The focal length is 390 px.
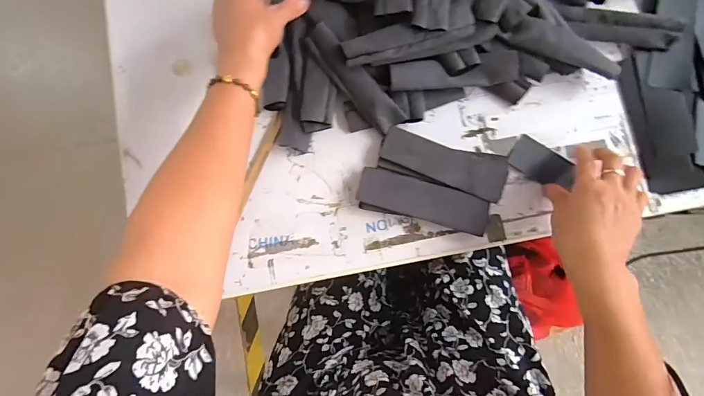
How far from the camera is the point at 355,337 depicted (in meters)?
0.519

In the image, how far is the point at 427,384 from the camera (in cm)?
37.3

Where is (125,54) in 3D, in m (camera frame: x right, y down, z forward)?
(-0.297, -0.189, 0.514)

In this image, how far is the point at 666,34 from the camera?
18.57 inches

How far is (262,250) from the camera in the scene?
471 mm

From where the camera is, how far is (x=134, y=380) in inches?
7.99

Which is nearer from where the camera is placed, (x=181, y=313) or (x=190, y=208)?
(x=181, y=313)

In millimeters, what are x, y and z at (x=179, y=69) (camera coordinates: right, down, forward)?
(-232, -173, 528)

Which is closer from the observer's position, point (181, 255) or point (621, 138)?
point (181, 255)

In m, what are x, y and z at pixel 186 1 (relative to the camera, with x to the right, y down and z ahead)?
(-0.220, -0.261, 0.521)

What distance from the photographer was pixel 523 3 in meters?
0.444

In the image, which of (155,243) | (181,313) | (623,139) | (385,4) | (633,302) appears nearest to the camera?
(181,313)

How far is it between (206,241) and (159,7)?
377mm

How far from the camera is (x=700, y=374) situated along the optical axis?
3.784 feet

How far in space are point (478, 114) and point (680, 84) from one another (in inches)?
9.52

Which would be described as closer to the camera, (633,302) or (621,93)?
(633,302)

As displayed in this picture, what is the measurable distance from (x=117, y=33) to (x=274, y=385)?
0.498 metres

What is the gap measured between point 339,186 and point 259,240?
117mm

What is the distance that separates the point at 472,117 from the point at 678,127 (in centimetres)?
24.1

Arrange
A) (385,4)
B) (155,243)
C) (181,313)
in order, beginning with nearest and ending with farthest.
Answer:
(181,313)
(155,243)
(385,4)

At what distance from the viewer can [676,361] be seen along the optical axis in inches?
46.10

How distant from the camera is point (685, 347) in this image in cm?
118.5

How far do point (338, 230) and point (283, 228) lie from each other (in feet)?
0.221
